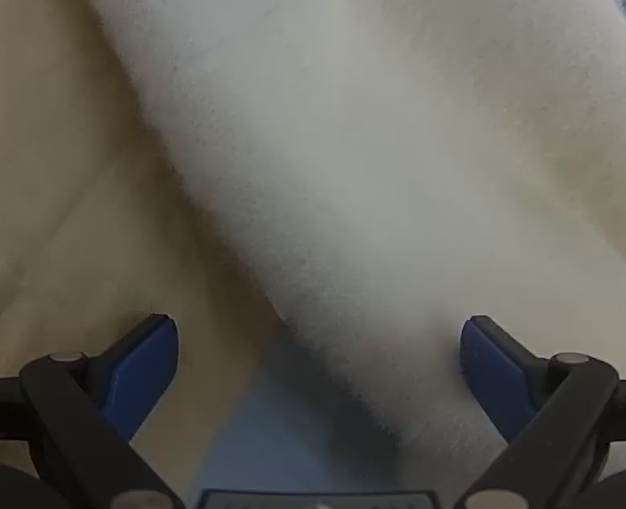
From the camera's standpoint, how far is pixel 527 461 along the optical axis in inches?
2.85

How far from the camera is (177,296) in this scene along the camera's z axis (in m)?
0.170

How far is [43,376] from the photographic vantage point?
9.5 cm

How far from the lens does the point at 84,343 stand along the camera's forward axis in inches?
5.87

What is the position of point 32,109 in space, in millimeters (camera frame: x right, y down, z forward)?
(-77, -38, 149)

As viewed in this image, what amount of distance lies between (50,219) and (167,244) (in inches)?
1.41

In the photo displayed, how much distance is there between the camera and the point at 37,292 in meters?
0.143

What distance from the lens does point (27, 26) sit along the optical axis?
0.150 meters

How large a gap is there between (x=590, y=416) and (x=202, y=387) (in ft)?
0.377

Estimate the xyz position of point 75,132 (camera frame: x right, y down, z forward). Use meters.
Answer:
(-0.067, -0.033, 0.157)

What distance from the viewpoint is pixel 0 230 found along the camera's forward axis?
139mm

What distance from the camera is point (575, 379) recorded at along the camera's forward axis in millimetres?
96

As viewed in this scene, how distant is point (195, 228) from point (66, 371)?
86 millimetres

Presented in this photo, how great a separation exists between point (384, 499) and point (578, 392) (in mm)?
44

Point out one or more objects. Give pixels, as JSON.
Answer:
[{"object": "fluffy white-and-navy garment", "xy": [362, 100]}]
